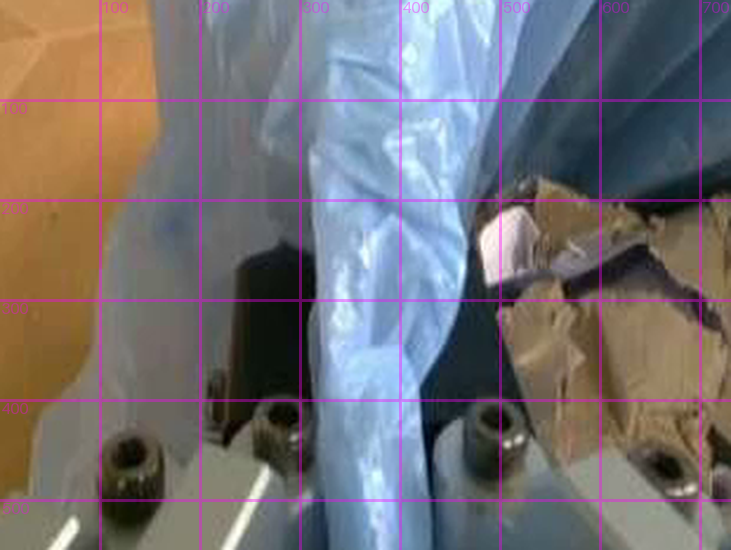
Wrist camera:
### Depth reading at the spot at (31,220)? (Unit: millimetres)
424 millimeters

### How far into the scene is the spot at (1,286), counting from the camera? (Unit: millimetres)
405 millimeters

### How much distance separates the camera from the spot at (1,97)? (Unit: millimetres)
447 millimeters

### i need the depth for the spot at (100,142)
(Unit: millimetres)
456 millimeters

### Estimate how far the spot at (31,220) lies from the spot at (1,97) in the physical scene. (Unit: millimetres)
70 millimeters

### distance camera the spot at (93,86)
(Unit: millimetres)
469 millimeters

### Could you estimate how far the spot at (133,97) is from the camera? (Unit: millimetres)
474 millimeters

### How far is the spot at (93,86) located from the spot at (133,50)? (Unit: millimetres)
35 millimeters

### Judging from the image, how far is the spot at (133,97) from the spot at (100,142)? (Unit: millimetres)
34 millimeters

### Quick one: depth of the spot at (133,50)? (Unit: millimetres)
487 millimeters

